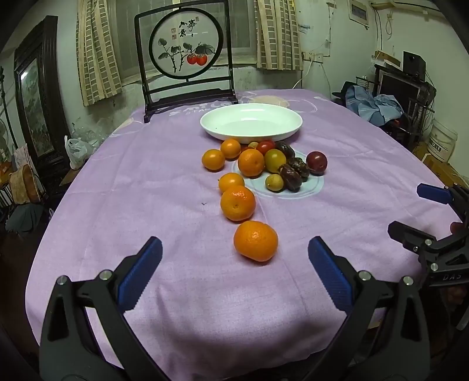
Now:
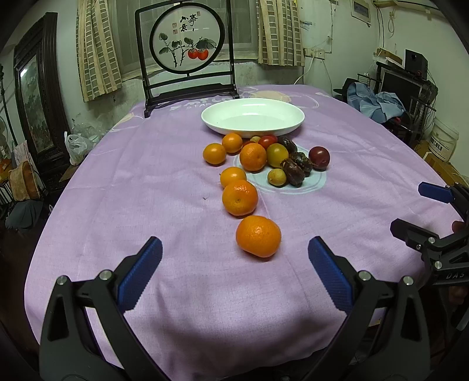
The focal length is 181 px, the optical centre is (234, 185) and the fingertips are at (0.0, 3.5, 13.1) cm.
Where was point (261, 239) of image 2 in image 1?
[258, 243]
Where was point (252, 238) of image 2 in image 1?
[249, 242]
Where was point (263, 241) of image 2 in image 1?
[260, 246]
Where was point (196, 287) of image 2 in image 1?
[195, 291]
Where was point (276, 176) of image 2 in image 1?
[274, 182]
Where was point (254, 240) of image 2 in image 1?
[251, 244]
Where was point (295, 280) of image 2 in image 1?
[291, 283]
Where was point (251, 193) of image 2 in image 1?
[249, 199]
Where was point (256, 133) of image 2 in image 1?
[254, 139]
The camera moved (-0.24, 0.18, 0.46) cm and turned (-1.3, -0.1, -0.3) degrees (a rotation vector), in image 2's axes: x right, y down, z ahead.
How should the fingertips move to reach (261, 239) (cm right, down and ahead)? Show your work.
In image 1: (258, 243)
Lens distortion: small
With the camera's turn undone = (258, 243) rotated by (1.3, 0.1, 0.3) degrees = (258, 239)
Parallax in x = 258 − 261 = -3 px, too small to triangulate
Depth by eye ≈ 15.5 cm
Right of the camera ≈ 2.4 cm
Down from the camera ≈ 4.8 cm
Offset = (right, down, depth) − fingertips = (2.4, 4.8, 15.5) − (0.0, 3.5, 13.1) = (2.4, 1.3, 2.4) cm
Between the fingers? no
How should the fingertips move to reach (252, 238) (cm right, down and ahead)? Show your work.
In image 1: (249, 242)
Lens distortion: small
With the camera's turn undone = (249, 242) rotated by (1.3, 0.1, 0.3) degrees = (249, 238)
Parallax in x = 249 − 252 = -3 px, too small to triangulate
Depth by eye ≈ 15.6 cm
Right of the camera = (x − centre x) × depth ÷ focal length = (252 − 234) × 15.6 ÷ 181 = 1.6 cm
Down from the camera = (y − centre y) × depth ÷ focal length = (238 − 185) × 15.6 ÷ 181 = 4.6 cm
Offset = (right, down, depth) − fingertips = (1.6, 4.6, 15.6) − (0.0, 3.5, 13.1) = (1.6, 1.1, 2.5) cm
Between the fingers? no
